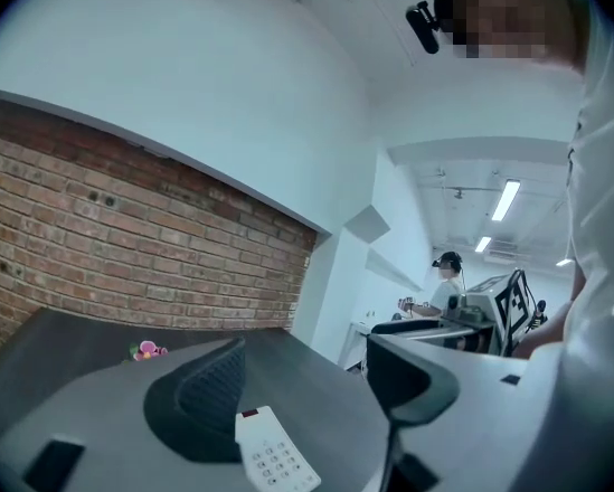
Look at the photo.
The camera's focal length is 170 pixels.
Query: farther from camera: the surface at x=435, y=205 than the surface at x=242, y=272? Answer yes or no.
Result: Yes
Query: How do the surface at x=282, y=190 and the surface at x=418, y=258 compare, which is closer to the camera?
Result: The surface at x=282, y=190
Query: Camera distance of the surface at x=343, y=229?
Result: About 1017 millimeters
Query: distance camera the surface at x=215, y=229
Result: About 678 millimeters
